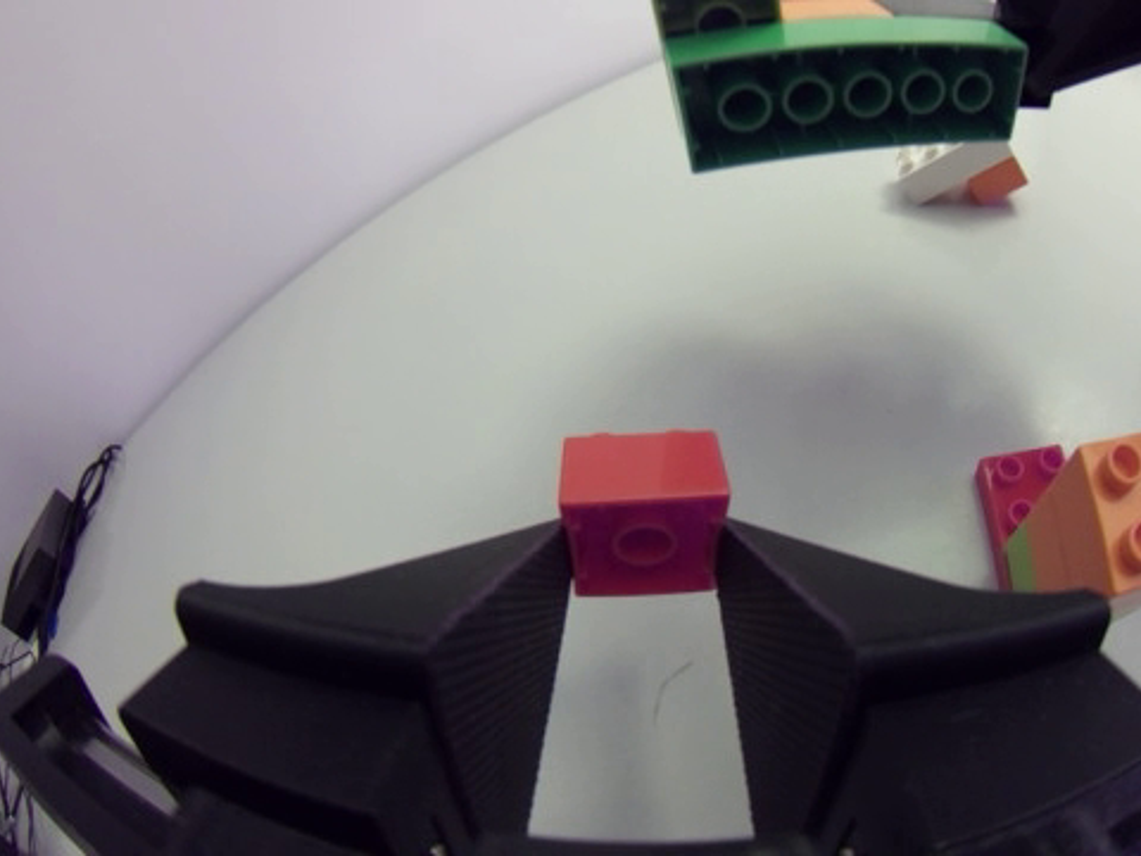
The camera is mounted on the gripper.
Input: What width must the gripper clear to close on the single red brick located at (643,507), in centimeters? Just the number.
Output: 3.2
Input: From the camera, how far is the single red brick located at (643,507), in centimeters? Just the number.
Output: 10.2
